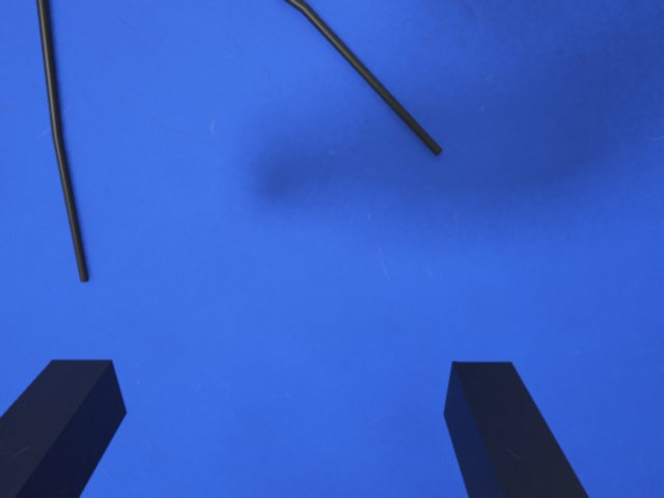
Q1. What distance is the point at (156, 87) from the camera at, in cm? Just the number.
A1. 15.8

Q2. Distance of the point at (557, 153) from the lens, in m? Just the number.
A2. 0.175

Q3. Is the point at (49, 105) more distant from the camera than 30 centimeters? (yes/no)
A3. no

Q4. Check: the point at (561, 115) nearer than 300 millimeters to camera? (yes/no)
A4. yes

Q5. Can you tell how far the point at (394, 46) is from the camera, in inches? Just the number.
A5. 6.1

